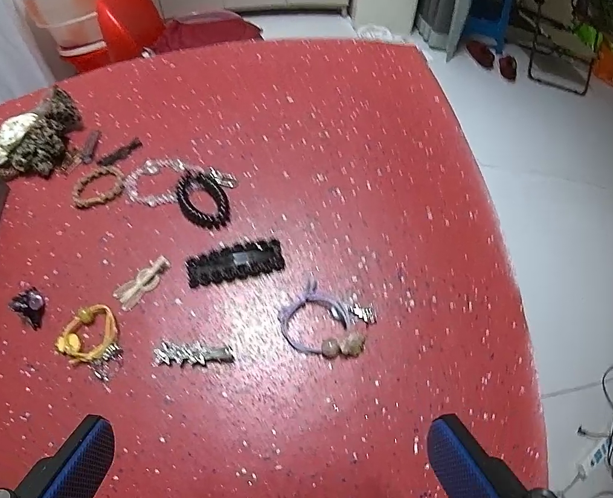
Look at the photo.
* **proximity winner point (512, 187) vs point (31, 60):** point (31, 60)
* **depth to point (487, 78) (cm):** 142.8
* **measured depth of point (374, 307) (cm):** 29.1
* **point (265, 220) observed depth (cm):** 32.6
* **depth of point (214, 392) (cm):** 25.3
